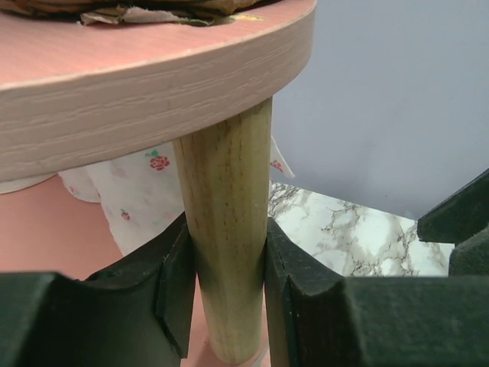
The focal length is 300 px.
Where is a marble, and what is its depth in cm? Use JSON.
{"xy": [357, 240], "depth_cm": 48.2}
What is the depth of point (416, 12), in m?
0.38
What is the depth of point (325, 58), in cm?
45.9
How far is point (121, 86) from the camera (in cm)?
4.8
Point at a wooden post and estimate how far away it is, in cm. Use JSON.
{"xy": [223, 160], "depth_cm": 8.2}
